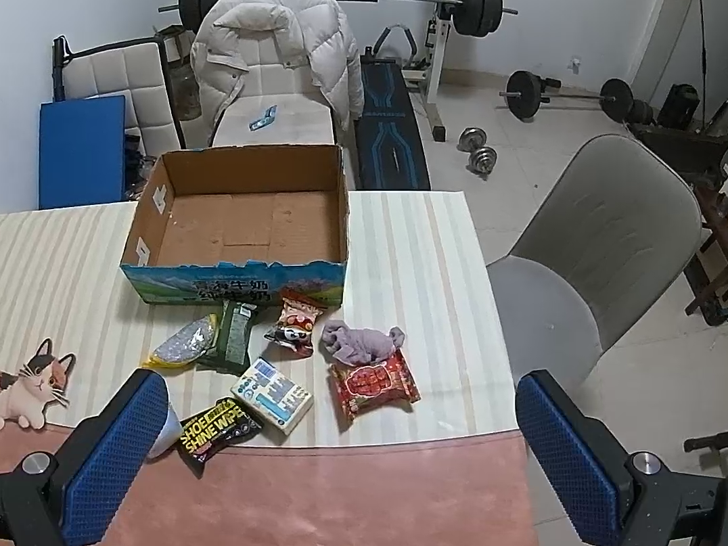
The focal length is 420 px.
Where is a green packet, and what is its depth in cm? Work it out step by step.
Pixel: (226, 356)
Edge pixels: (220, 371), (244, 303)
Apparent size = sqrt((244 - 220)**2 + (371 - 303)**2) = 72 px
Real size ~ 10.2 cm
Depth = focal length * real size / apparent size = 420 * 10.2 / 72 = 59.5 cm
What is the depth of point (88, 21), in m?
1.135
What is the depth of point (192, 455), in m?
0.468
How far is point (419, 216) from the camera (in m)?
0.744
